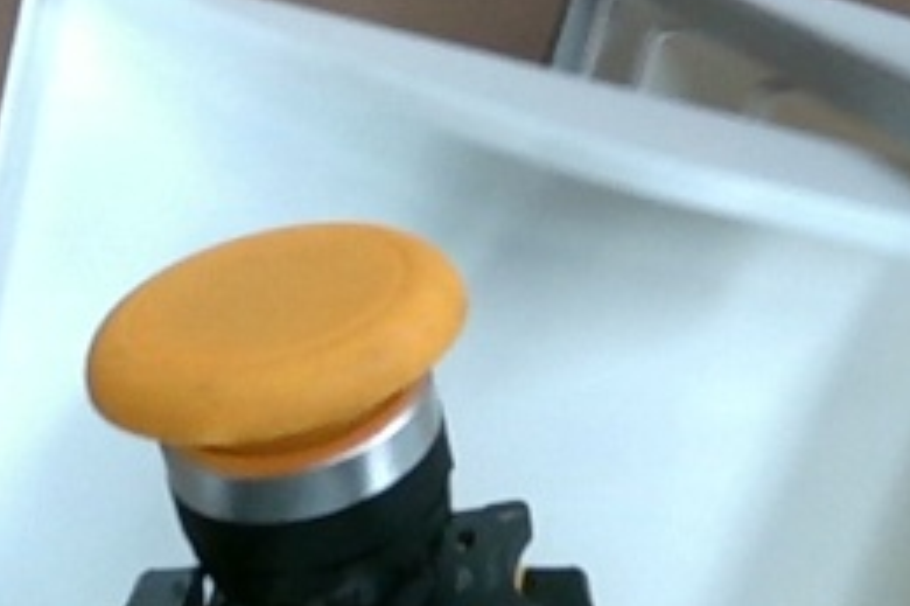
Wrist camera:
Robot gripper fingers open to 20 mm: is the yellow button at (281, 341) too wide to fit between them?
yes
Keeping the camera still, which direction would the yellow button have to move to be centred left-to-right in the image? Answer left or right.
right
